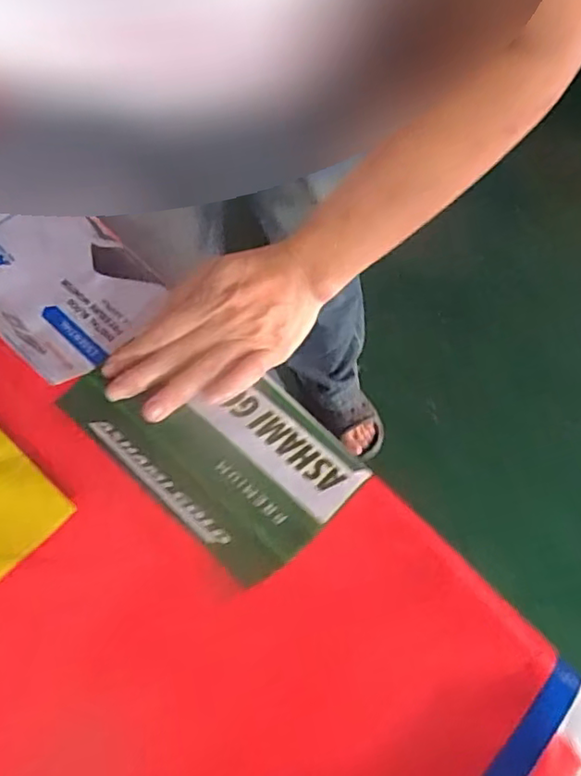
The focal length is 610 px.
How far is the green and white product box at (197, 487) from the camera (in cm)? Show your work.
Edges: (93, 369), (289, 561)
Physical size ~ 16.7 cm
Size in pixels = sqrt((289 - 93)**2 + (561 - 369)**2) = 274 px
Depth = focal length * physical size / size in pixels = 610 * 16.7 / 274 = 37.2 cm
